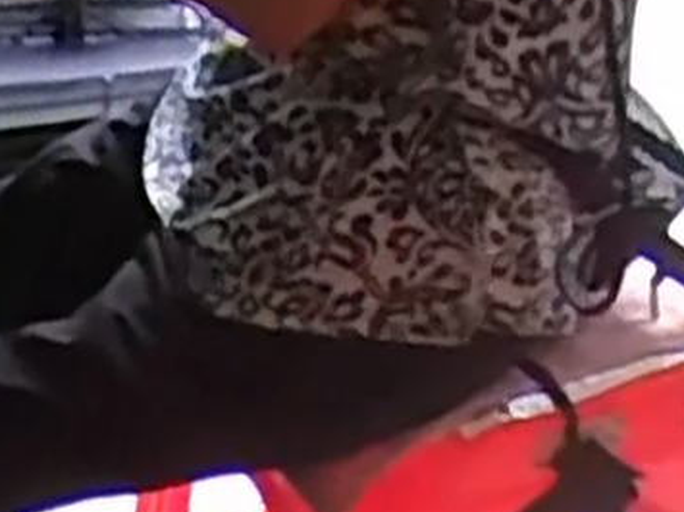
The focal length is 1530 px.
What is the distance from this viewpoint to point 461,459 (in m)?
0.962

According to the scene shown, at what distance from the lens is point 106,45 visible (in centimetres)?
221.3

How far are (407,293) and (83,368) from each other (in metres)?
0.190

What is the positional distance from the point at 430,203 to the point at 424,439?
0.159 meters

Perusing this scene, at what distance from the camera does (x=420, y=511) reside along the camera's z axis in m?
0.972

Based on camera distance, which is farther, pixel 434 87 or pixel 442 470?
pixel 442 470

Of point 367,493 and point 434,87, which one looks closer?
point 434,87

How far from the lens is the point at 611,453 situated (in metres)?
1.005

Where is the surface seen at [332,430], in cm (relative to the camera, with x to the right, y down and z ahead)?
(-0.6, 10.4, 91.9)

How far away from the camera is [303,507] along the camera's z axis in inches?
37.78

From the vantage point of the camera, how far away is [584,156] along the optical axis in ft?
2.988

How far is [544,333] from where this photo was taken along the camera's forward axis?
37.09 inches

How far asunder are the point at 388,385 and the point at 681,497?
0.922ft

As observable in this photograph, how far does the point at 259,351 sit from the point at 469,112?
7.08 inches

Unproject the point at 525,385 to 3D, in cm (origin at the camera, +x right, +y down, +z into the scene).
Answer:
(11.3, 8.1, 98.2)

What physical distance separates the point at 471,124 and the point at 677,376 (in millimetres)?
290

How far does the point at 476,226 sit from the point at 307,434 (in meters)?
0.160

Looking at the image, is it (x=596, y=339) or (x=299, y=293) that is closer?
(x=299, y=293)

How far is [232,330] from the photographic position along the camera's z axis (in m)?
0.882

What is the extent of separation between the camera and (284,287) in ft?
2.855

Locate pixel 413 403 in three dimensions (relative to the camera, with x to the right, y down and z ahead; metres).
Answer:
(0.041, 0.087, 0.921)
